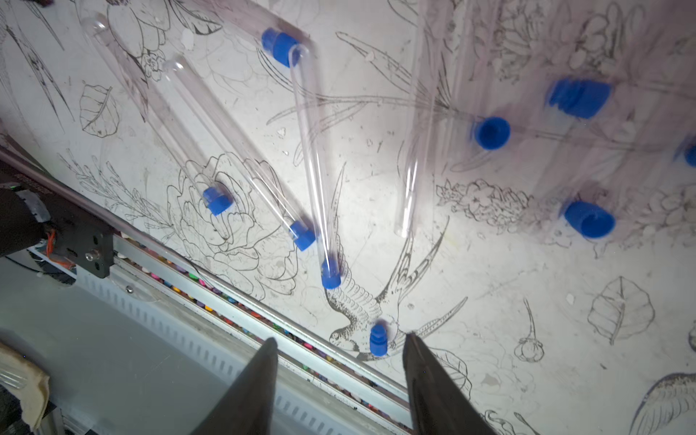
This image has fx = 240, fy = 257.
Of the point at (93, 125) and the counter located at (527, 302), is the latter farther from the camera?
no
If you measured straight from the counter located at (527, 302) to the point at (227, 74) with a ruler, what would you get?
260 millimeters
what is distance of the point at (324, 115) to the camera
165 millimeters
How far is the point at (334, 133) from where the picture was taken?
167 millimeters
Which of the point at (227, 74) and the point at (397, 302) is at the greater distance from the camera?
the point at (397, 302)
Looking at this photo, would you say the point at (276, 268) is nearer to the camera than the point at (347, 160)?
no
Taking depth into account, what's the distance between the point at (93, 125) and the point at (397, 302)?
307 millimeters
